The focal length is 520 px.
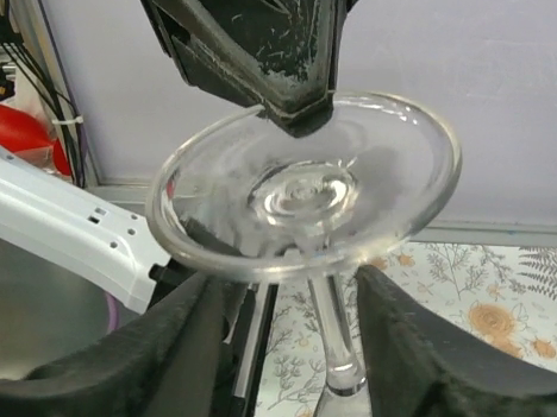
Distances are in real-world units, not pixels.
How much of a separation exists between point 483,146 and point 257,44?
1.866 feet

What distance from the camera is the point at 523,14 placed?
54.6 cm

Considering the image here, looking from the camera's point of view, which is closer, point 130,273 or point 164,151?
point 130,273

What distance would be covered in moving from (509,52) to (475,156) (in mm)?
137

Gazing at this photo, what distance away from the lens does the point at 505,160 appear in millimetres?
653

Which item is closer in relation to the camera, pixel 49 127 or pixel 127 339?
pixel 127 339

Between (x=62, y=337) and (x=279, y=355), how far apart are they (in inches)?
8.87

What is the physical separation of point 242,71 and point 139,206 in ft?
1.971

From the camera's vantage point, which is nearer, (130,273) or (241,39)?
(241,39)

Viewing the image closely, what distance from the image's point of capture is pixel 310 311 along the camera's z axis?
546 mm

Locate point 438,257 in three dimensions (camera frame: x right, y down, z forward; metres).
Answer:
(0.189, 0.057, 0.602)

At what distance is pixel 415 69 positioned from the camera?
60.2 cm

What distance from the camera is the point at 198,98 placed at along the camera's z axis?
2.201 ft

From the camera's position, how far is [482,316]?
52.6cm

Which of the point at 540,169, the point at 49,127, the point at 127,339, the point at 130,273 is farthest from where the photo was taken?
the point at 49,127

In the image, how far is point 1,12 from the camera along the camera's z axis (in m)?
0.647

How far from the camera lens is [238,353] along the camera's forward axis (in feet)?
1.642

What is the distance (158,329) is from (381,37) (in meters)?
0.554

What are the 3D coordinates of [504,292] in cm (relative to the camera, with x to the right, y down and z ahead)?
(24.5, 9.2, 55.0)

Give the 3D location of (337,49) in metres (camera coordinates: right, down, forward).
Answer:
(0.018, -0.047, 0.153)

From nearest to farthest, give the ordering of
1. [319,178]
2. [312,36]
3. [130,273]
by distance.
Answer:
1. [319,178]
2. [312,36]
3. [130,273]

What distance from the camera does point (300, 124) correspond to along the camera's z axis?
13.5 centimetres

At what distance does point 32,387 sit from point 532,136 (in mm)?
671
